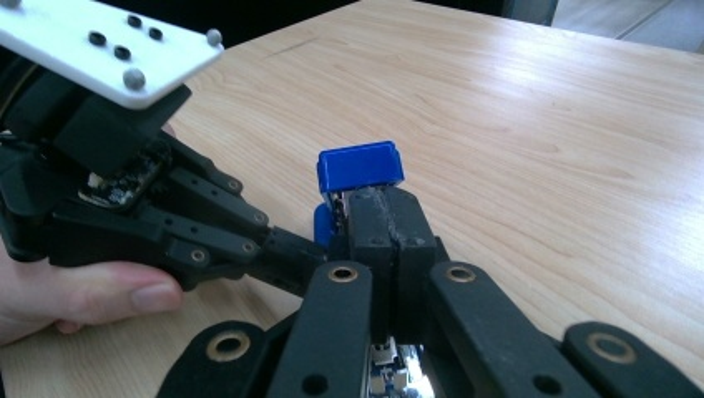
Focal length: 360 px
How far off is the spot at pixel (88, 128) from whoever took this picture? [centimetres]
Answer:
About 10.8 cm.
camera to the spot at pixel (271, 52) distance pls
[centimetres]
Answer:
About 46.6 cm.
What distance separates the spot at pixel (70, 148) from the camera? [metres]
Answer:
About 0.110 m.
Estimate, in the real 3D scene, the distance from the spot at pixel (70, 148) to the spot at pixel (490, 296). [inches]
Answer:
About 4.9 in.
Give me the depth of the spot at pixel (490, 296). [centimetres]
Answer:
About 6.4 cm.
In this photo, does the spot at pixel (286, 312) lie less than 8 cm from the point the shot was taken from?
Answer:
Nope.
